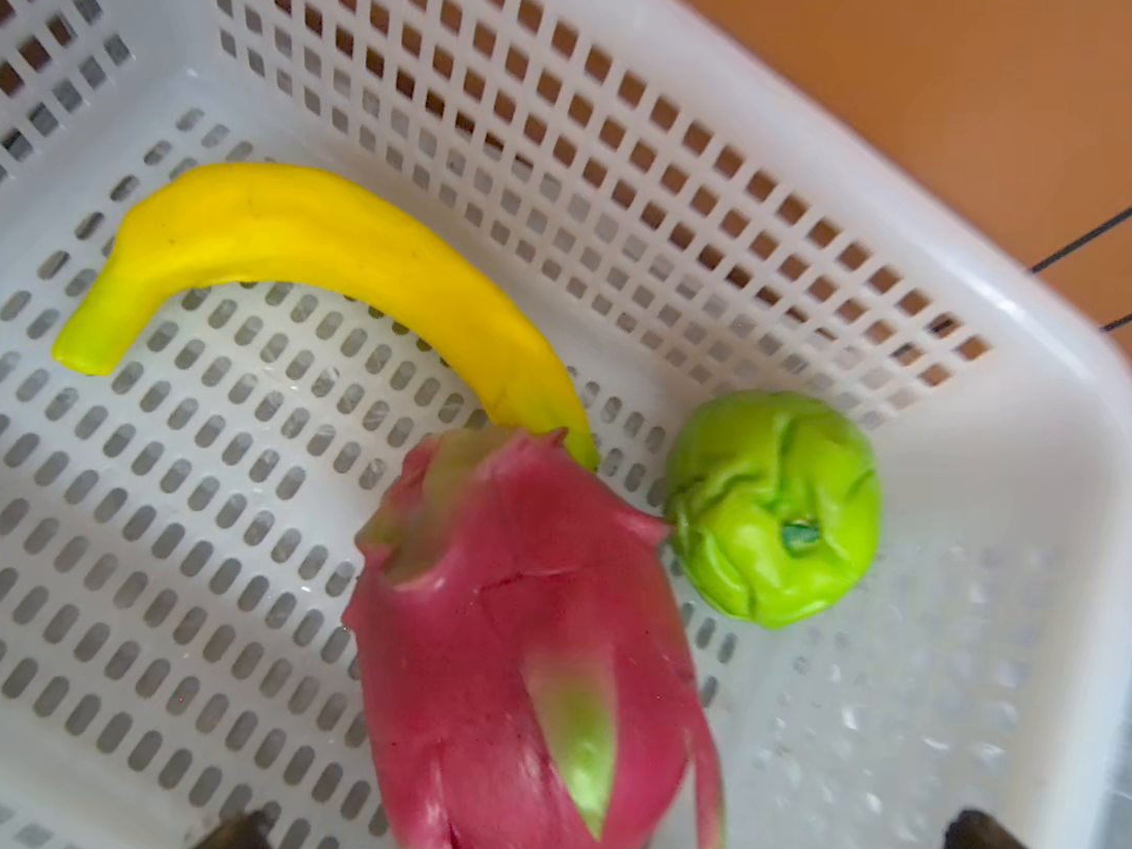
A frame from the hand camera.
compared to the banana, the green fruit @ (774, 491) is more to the right in this shot.
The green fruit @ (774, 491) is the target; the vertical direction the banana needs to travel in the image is down.
